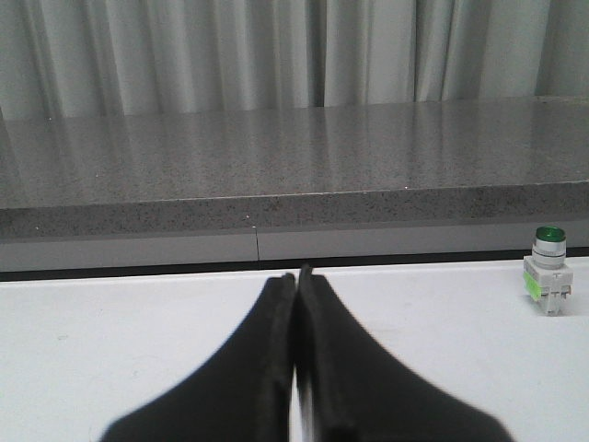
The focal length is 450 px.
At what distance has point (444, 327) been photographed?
0.424 meters

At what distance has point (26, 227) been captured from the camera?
52.1cm

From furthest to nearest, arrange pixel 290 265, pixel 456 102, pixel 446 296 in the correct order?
pixel 456 102 → pixel 290 265 → pixel 446 296

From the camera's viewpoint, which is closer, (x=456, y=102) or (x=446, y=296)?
(x=446, y=296)

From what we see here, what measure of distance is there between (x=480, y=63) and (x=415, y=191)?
759mm

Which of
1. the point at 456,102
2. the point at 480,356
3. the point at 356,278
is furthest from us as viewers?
the point at 456,102

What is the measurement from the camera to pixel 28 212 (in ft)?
1.688

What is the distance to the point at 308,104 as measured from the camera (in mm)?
1096

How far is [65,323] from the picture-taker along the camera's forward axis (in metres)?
0.460

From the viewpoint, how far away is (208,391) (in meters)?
0.067

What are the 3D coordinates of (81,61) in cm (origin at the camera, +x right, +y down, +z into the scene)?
(-50.4, -32.8, 107.4)

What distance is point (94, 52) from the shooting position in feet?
3.545

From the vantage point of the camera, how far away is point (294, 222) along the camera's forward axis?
518 mm

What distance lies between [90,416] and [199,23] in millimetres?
908

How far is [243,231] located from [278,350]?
0.450 m

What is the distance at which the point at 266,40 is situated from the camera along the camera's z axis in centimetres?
106.8

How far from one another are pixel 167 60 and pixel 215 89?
0.424ft

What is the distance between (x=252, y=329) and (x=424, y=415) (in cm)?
4.0

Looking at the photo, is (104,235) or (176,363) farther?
(104,235)

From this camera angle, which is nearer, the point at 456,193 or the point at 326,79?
the point at 456,193

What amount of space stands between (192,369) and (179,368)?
1.1cm

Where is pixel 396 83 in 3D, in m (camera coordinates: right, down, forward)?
(0.239, -0.278, 1.074)

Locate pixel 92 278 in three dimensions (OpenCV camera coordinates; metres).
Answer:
(-0.243, 0.093, 0.544)
